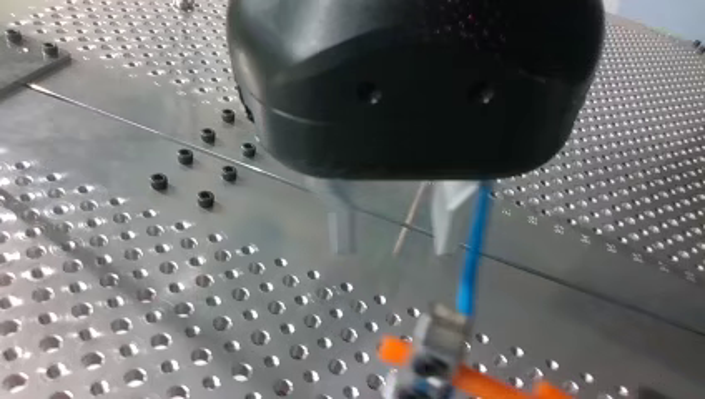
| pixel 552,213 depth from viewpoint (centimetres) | 39 |
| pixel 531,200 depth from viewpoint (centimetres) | 39 |
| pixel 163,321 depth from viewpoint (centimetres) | 24 |
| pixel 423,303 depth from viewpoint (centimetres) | 29 |
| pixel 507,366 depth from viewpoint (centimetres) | 27 |
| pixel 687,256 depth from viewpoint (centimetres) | 39 |
